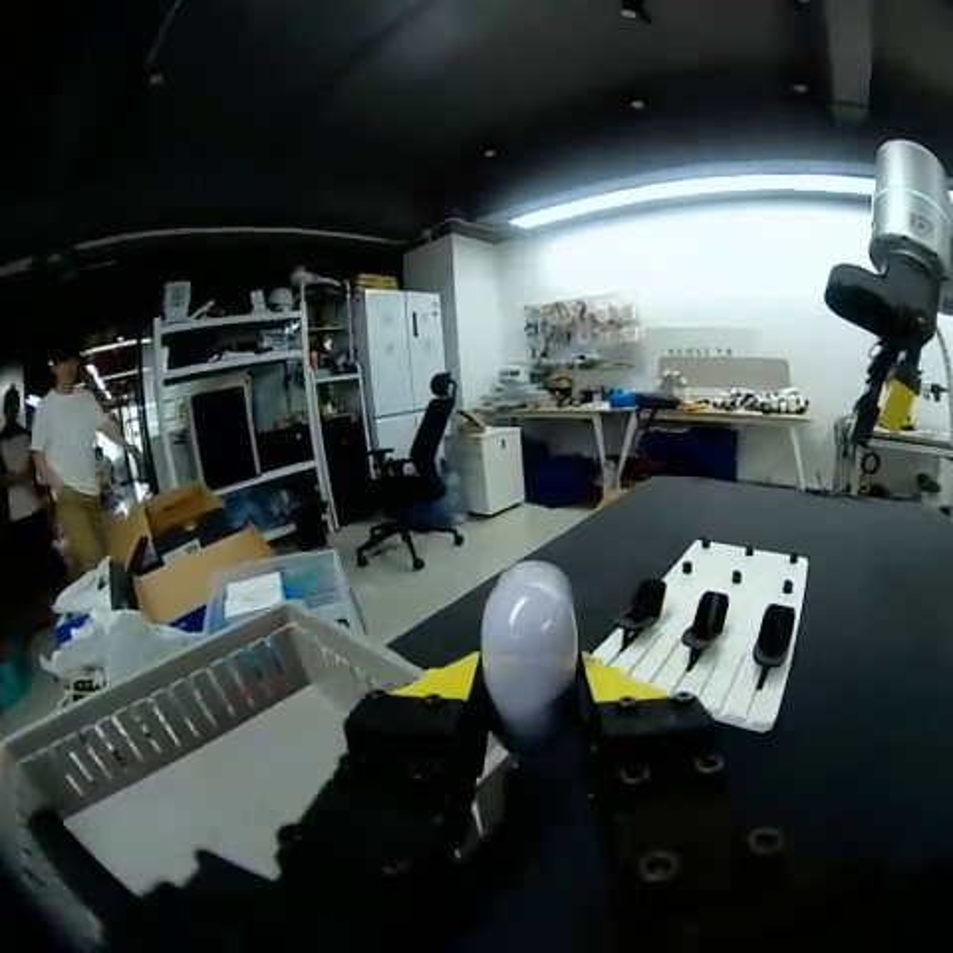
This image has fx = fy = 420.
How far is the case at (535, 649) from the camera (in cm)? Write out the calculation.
Real span ≈ 2.2 cm
Endpoints: (481, 649), (578, 649)
Span in the image = 578 − 481 = 97 px
Depth = focal length × real span ÷ span in the image = 420 × 2.2 ÷ 97 = 9.5 cm
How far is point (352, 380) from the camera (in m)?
3.005
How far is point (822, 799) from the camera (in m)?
0.159
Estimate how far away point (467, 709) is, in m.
0.079
